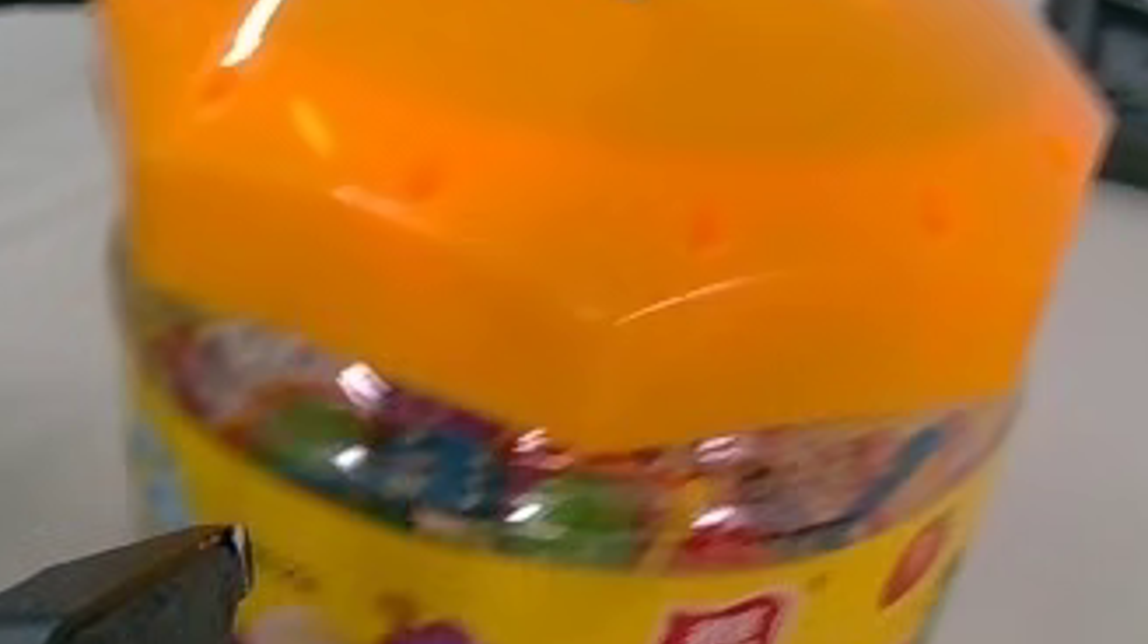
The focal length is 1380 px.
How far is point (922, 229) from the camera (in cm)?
15.0
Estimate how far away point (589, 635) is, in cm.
16.0
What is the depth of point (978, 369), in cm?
16.0
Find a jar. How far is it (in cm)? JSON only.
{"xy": [586, 428], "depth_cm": 14.6}
